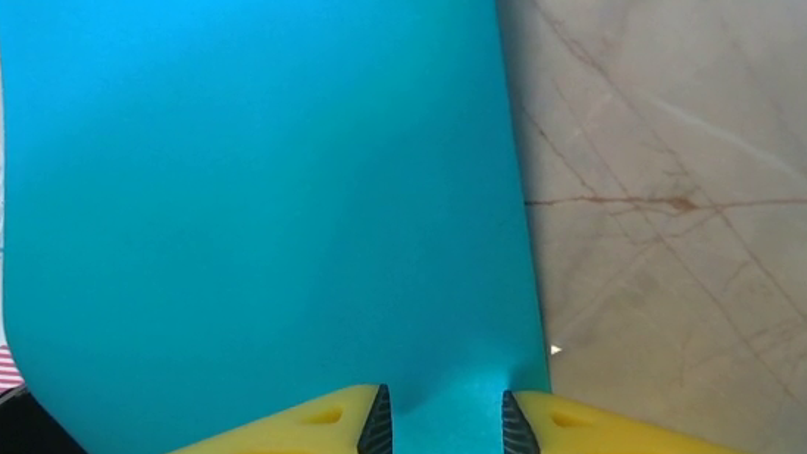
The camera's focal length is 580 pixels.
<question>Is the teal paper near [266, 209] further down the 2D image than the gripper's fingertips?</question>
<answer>no</answer>
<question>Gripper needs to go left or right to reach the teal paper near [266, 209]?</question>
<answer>left</answer>
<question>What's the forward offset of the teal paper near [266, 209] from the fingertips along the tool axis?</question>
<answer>12 mm</answer>
